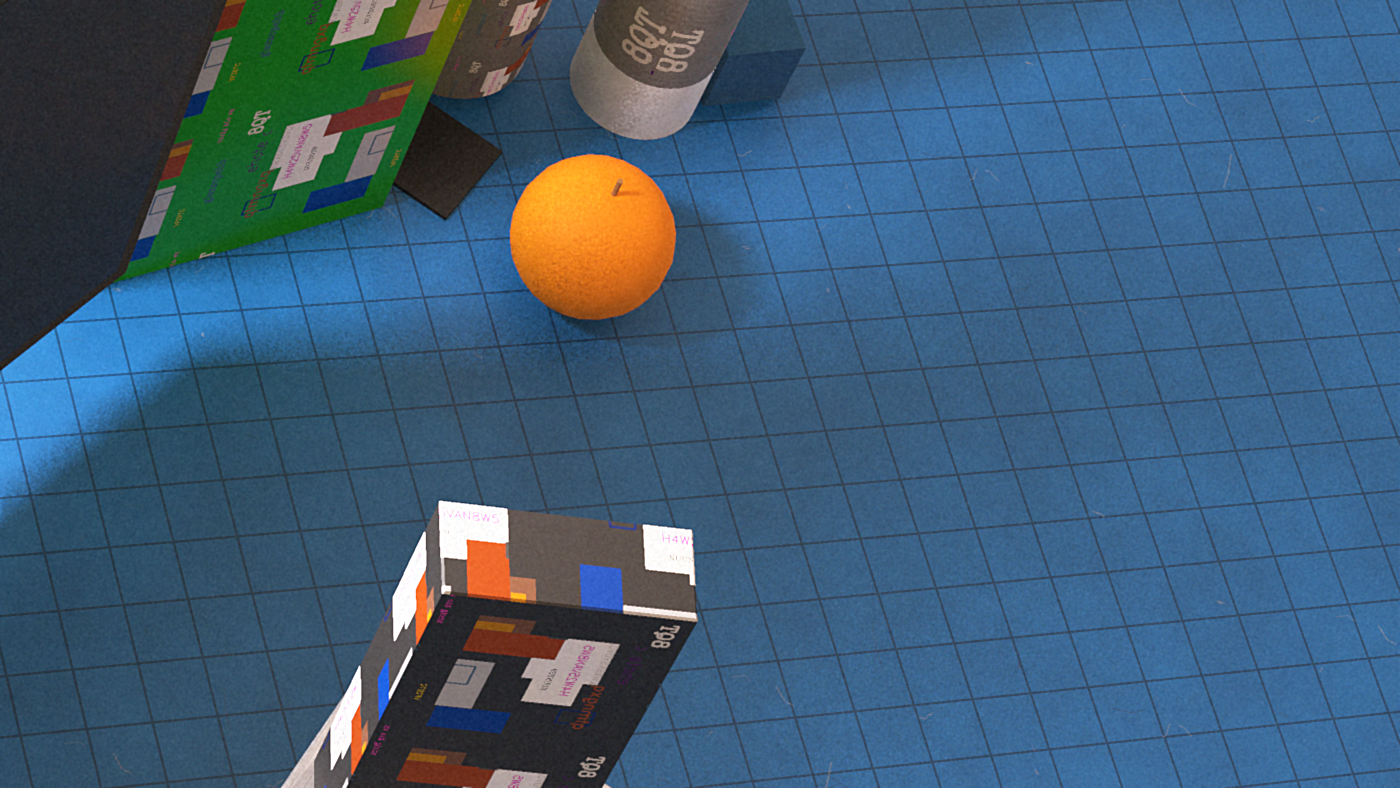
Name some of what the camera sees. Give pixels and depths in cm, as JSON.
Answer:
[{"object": "box", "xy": [514, 653], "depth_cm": 188.2}, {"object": "block", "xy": [757, 56], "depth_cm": 249.8}]

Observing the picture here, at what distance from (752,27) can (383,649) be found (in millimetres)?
648

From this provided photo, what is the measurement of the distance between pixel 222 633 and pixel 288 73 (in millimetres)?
234

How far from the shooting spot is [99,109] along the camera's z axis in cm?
209.8

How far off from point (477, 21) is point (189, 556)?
28.5 cm

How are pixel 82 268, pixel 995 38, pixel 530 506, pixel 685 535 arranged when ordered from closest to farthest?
1. pixel 685 535
2. pixel 82 268
3. pixel 530 506
4. pixel 995 38

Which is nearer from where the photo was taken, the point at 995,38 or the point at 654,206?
the point at 654,206

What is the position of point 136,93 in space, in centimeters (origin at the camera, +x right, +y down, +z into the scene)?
(-21.6, -11.5, 212.1)

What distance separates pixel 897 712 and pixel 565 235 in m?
0.250

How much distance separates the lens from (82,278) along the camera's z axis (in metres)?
2.237

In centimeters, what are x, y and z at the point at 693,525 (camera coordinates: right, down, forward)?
(-0.3, 5.7, 239.3)

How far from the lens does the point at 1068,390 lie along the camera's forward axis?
2.494 metres

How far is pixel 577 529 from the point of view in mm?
1876

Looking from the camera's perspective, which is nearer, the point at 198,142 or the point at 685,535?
the point at 685,535

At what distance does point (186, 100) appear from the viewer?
2.181 metres

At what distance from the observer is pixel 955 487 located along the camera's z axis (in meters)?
2.446

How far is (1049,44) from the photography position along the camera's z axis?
2.603 meters

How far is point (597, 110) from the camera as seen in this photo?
249.2 cm
